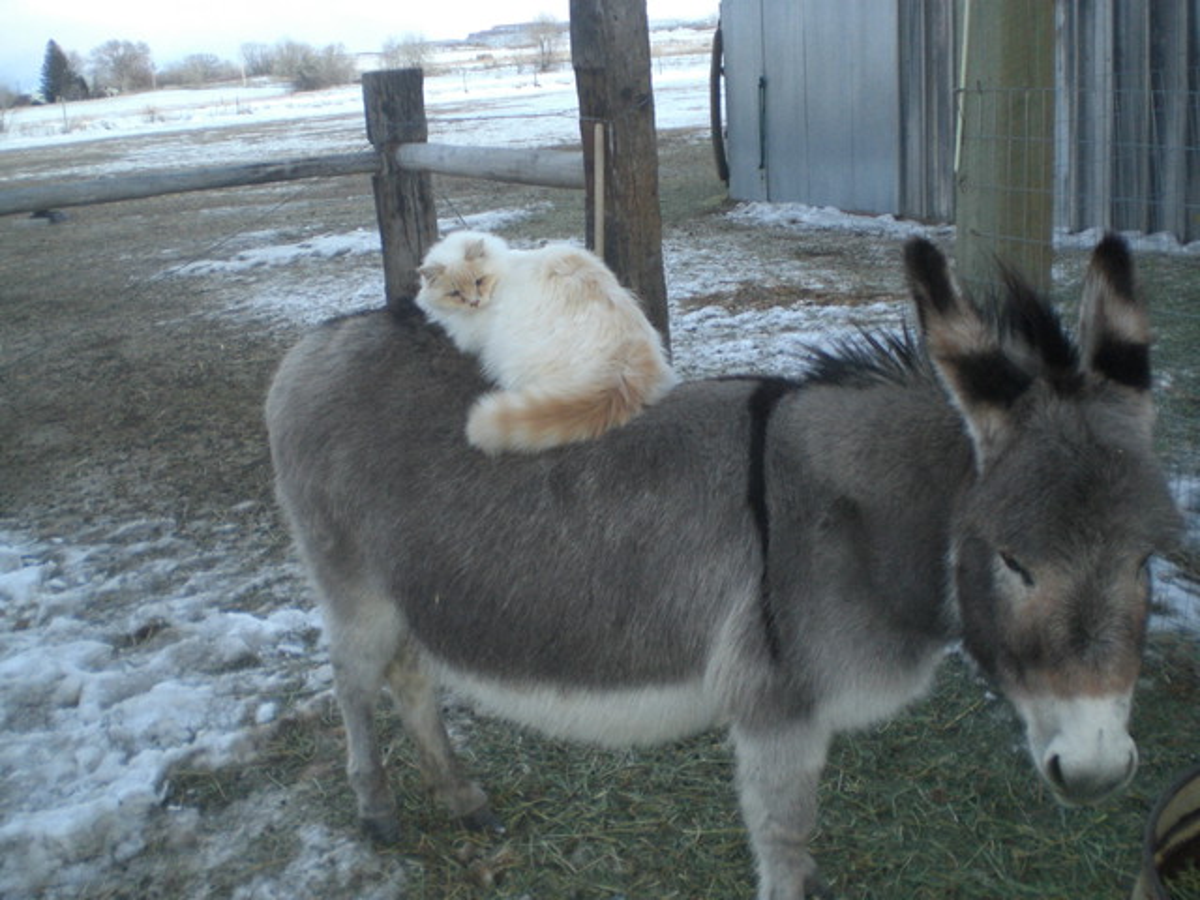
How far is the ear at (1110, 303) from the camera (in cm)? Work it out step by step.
Opposite edges: (1112, 233), (1116, 385)
True span ~ 19.2 cm
Span in pixels = sqrt((1116 - 1112)**2 + (385 - 233)**2) = 152 px
Focal length ~ 1320 px
Depth = focal length * true span / span in pixels = 1320 * 19.2 / 152 = 166.7 cm
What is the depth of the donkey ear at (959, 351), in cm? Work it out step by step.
Opposite edges: (912, 237), (1007, 440)
True span ~ 27.6 cm
Span in pixels = sqrt((1007 - 912)**2 + (440 - 237)**2) = 224 px
Depth = focal length * true span / span in pixels = 1320 * 27.6 / 224 = 162.6 cm
